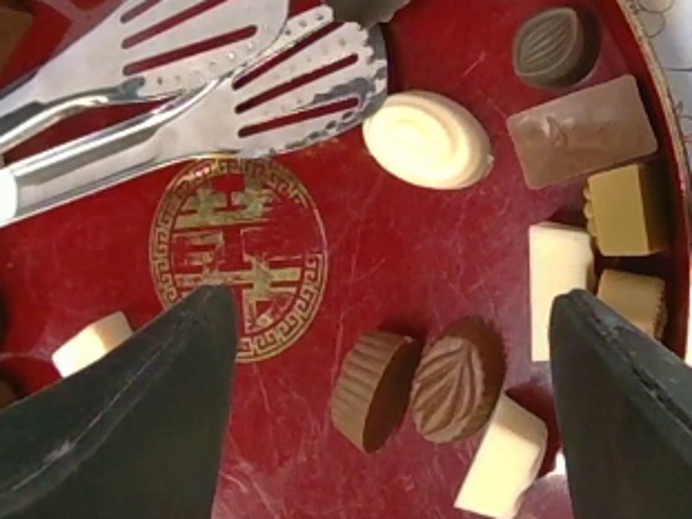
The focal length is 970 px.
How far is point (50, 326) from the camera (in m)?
0.355
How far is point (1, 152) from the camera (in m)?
0.270
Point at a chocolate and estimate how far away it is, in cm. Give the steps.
Pixel: (377, 366)
Opposite edges: (355, 443), (391, 335)
Apparent size = sqrt((391 - 355)^2 + (443 - 335)^2) = 114 px
Actual size ≈ 3.2 cm
Depth = focal length * actual size / apparent size = 970 * 3.2 / 114 = 27.2 cm
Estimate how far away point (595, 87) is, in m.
0.251
